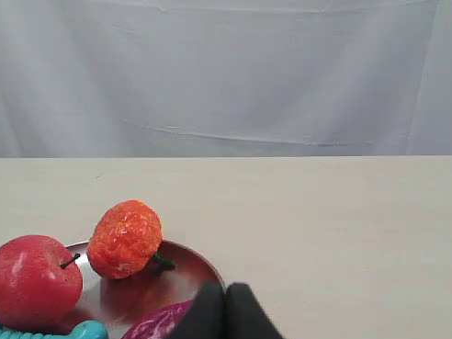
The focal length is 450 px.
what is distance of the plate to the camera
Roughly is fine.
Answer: about 44 cm
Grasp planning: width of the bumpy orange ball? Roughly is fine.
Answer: about 6 cm
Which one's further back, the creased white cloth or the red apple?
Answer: the creased white cloth
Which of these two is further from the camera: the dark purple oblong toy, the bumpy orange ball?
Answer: the bumpy orange ball
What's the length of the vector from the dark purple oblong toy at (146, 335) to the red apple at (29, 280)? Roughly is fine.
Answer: about 11 cm
